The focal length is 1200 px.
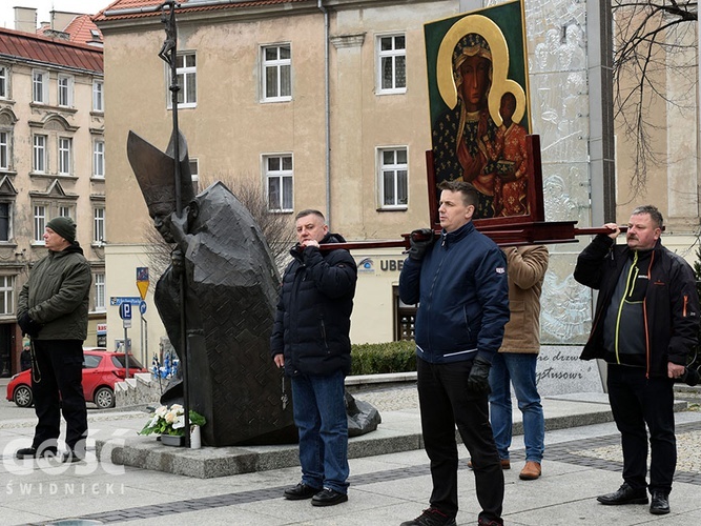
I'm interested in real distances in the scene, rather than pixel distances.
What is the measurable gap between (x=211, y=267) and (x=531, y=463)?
2719 mm

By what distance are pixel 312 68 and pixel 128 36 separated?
20.7 feet

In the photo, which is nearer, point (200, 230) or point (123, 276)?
point (200, 230)

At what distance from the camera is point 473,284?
6606 mm

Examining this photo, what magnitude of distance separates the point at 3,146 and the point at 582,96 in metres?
42.8

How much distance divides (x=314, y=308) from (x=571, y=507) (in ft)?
6.62

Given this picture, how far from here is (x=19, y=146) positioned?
54086 millimetres

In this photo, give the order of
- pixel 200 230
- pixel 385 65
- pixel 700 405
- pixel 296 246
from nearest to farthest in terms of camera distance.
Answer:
pixel 296 246 < pixel 200 230 < pixel 700 405 < pixel 385 65

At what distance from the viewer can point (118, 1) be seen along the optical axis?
123 feet

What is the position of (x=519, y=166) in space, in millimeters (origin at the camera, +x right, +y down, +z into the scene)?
(1369, -778, 9703)

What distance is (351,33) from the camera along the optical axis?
109 ft

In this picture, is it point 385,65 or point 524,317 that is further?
point 385,65

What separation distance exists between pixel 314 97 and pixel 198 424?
25.4 metres

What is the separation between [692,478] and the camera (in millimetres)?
8658

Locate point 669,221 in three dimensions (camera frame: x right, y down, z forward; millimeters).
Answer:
(7857, -1021, 29471)

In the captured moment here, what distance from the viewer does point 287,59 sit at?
34.3 meters

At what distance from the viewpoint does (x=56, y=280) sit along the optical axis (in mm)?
9435

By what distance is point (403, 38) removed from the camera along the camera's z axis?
32805 mm

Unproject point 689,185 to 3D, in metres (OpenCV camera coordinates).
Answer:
(8.28, -1.88, 29.22)

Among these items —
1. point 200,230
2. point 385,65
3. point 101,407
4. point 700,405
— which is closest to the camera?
point 200,230

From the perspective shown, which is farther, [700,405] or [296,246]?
[700,405]

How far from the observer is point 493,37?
10353 millimetres

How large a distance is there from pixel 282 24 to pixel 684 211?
12456 mm
